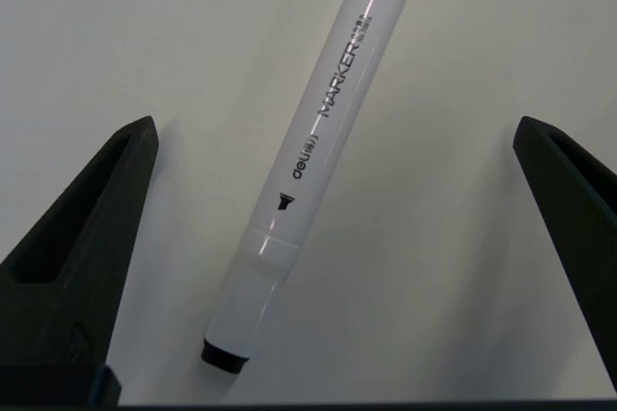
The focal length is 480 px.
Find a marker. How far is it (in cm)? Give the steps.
Pixel: (343, 73)
Opposite edges: (296, 110), (348, 132)
Size in the image = √((348 - 296)² + (132 - 110)²) = 56 px
Physical size ≈ 1.5 cm
Depth = focal length · physical size / size in the image = 480 · 1.5 / 56 = 12.9 cm
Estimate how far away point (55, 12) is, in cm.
14.5
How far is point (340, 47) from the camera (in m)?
0.129
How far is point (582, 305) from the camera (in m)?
0.091
